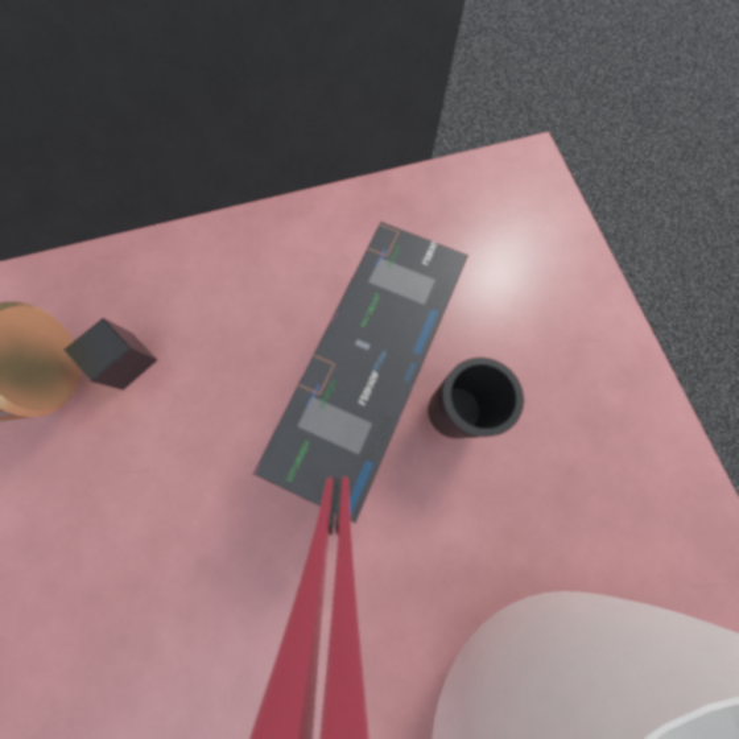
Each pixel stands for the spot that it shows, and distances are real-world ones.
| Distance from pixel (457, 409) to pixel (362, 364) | 5 inches |
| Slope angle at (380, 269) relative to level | 0 deg |
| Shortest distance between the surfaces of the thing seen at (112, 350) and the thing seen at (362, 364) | 6 inches |
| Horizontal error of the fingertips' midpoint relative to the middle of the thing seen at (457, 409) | 4 inches |
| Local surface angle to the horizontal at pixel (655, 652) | 87 deg |
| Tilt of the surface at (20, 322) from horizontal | 90 deg |
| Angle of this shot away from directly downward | 14 deg |
